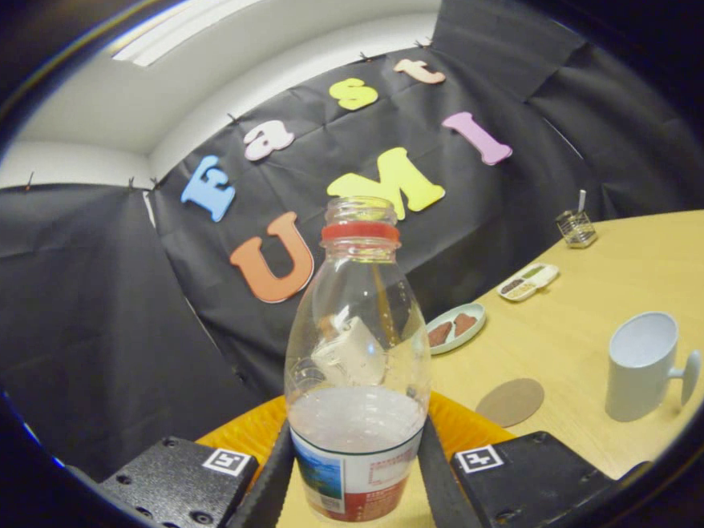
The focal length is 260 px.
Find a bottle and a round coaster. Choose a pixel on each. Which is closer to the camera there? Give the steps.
Bottle: pixel (356, 373), depth ~ 8.6 cm
Round coaster: pixel (512, 401), depth ~ 27.8 cm
Depths: 8.6 < 27.8
Closer to the camera: bottle
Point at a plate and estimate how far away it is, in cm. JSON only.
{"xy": [473, 309], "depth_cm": 62.7}
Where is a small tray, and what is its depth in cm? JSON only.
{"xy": [537, 273], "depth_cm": 59.1}
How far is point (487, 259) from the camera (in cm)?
78.3
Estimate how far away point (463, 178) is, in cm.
78.3
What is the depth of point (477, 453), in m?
0.064
